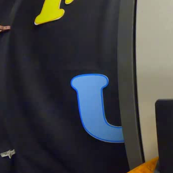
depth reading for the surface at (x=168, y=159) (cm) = 10.1
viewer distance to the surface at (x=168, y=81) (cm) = 13.3
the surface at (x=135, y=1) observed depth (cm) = 14.7
